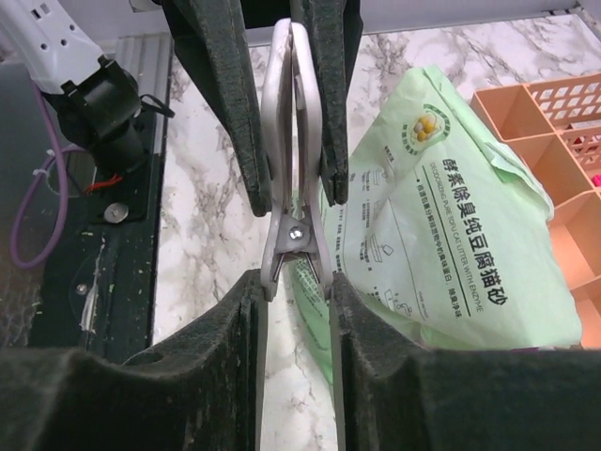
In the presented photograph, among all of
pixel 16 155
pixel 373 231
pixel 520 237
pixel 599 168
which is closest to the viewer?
pixel 520 237

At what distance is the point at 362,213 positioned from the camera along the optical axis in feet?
1.175

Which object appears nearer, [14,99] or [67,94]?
[67,94]

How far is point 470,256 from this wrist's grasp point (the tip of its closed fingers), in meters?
0.178

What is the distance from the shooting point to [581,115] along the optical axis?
1.765 feet

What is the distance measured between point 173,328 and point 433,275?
0.279 meters

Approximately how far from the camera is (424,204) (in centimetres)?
31.4

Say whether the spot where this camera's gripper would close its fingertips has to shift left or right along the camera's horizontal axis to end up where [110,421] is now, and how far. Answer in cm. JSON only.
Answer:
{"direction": "left", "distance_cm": 2.1}

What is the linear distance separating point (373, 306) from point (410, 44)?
0.518 metres

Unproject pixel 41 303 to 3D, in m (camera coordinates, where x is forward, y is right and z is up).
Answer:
(0.456, -0.286, -0.087)

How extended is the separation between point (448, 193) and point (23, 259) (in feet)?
1.572

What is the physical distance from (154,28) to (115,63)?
0.320 metres

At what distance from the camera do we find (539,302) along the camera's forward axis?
0.848 feet

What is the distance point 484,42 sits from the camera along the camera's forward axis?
26.15 inches

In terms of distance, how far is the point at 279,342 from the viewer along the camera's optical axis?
420 millimetres

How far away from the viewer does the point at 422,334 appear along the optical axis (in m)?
0.313

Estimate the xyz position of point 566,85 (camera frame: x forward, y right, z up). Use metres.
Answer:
(0.485, 0.327, 0.172)

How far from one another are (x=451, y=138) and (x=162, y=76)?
19.76 inches

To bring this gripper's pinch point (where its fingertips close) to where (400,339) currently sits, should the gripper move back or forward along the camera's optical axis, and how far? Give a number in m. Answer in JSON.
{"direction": "back", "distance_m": 0.066}

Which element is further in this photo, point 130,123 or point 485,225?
point 130,123

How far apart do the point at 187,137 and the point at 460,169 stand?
1.321 ft

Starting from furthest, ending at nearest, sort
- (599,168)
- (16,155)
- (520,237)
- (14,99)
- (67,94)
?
(14,99)
(16,155)
(599,168)
(67,94)
(520,237)

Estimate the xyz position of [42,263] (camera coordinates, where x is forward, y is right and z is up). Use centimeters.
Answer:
(48.4, -30.2, -4.5)

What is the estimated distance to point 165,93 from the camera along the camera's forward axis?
0.636m

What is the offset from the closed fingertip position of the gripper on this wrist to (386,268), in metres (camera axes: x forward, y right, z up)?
(0.167, 0.067, -0.013)

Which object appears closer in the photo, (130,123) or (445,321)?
(445,321)

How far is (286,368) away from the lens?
0.406 m
